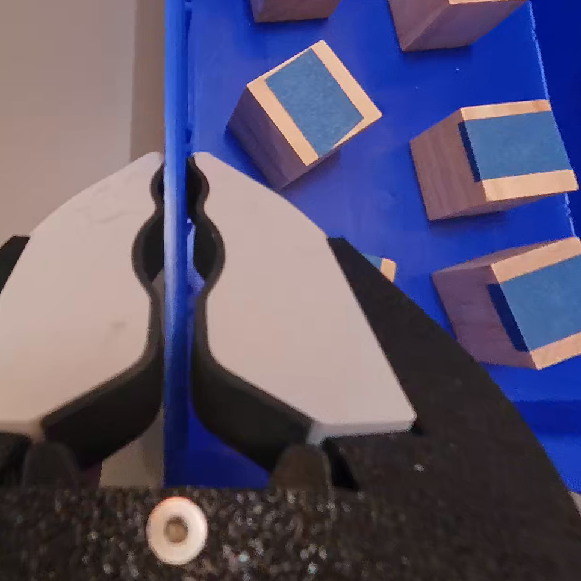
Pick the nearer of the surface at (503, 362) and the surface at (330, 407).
the surface at (330, 407)
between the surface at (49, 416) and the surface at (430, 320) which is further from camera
the surface at (430, 320)
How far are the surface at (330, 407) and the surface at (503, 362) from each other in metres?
0.162 m
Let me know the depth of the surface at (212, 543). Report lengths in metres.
0.054 m
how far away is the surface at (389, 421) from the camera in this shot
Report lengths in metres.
0.072 m
